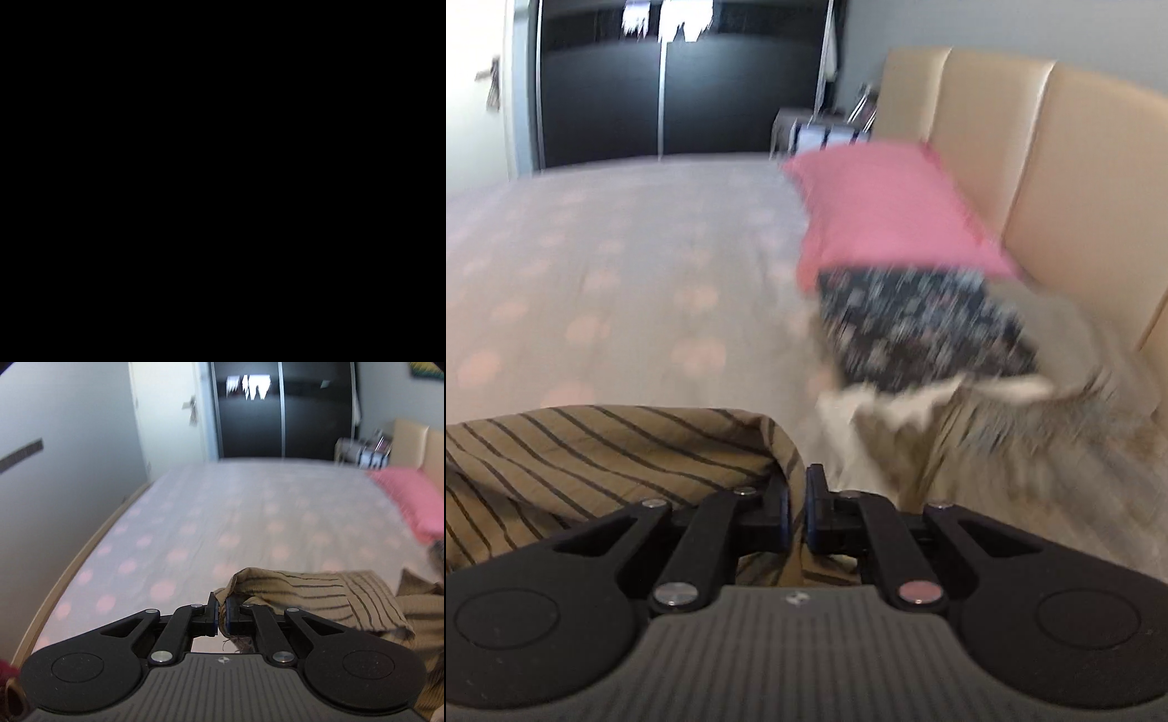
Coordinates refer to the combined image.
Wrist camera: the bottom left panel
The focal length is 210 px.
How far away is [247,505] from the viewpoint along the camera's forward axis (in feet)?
2.89

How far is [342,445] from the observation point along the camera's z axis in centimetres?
182.8

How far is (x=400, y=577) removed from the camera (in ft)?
1.58

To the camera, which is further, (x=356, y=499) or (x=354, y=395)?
(x=354, y=395)

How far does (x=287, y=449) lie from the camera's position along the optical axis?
2293mm

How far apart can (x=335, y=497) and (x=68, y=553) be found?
1837 millimetres

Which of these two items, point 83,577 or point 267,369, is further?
point 267,369

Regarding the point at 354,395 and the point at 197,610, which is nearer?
the point at 197,610

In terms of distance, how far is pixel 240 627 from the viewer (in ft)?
0.30

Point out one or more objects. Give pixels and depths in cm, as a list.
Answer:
- dark wardrobe (283, 409): 199.7 cm

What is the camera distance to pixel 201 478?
3.945 feet

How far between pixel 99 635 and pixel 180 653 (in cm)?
3.3

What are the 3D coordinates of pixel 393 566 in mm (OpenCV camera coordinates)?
(568, 83, 521)

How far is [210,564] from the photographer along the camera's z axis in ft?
1.96

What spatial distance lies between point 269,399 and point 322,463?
1.21 metres

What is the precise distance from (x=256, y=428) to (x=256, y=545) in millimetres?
2093

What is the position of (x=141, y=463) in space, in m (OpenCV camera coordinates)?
(-1.086, -1.027, 2.331)

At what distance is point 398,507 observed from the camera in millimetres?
830
